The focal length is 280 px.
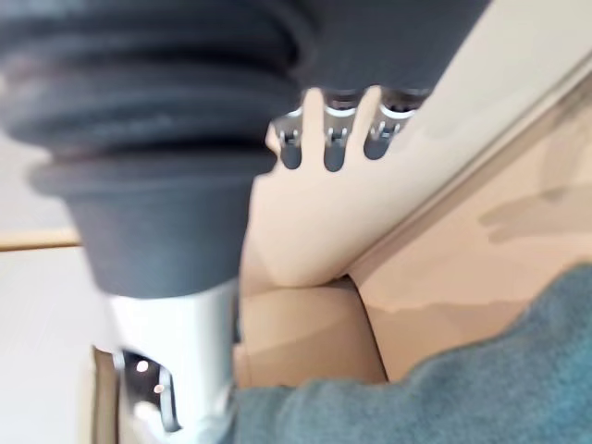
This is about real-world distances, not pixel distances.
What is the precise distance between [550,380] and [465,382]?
3.2cm

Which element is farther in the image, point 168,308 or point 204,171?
point 168,308

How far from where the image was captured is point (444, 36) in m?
0.07

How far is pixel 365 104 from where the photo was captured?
0.598ft

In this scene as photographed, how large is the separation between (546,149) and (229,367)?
22.4 centimetres

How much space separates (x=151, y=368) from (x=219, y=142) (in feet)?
0.25

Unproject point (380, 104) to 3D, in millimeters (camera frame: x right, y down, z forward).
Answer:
(42, -60, 129)

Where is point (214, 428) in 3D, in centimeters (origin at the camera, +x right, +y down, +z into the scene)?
(-3.8, 9.9, 14.1)

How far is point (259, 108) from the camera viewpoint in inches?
2.21

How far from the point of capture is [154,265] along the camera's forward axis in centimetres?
7.4

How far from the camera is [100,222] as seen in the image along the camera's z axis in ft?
0.21

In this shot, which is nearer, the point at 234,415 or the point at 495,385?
the point at 495,385

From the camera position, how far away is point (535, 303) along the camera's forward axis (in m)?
0.13

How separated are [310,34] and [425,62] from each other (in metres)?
0.04

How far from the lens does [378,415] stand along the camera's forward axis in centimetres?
14.3

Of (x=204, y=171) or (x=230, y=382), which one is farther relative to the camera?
(x=230, y=382)

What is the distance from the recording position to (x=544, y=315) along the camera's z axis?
114 millimetres
